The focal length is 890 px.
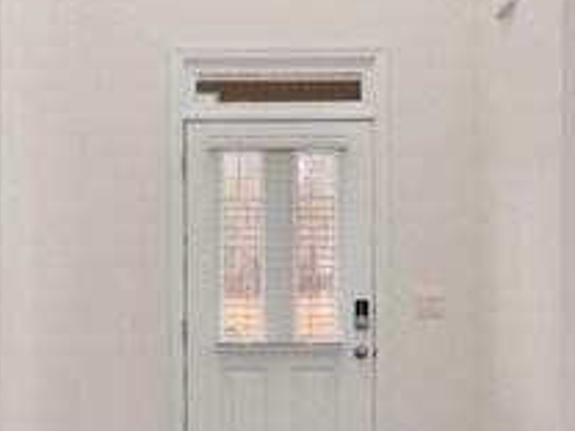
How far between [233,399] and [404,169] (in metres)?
1.44

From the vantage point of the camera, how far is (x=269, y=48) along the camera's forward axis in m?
4.54

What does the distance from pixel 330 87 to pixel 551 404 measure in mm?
2040

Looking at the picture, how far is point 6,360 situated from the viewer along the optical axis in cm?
321

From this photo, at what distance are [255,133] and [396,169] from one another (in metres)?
0.73

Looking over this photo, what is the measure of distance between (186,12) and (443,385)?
2274 millimetres

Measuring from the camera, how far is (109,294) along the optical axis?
14.6ft

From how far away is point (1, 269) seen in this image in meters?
3.17

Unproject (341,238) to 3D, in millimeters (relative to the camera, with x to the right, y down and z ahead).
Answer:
(269, 126, 4510)

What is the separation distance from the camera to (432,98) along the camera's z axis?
454cm

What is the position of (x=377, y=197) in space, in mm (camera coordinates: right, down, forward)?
(445, -82, 4482)

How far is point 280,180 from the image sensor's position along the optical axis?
452 centimetres

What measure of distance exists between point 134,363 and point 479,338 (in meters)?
1.73

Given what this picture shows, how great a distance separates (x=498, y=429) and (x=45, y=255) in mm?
2182

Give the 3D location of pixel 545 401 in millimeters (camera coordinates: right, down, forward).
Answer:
(977, 711, 3359)

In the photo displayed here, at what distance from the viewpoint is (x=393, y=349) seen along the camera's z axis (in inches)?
174

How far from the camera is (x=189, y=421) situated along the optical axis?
14.4ft

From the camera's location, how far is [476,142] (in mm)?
4513
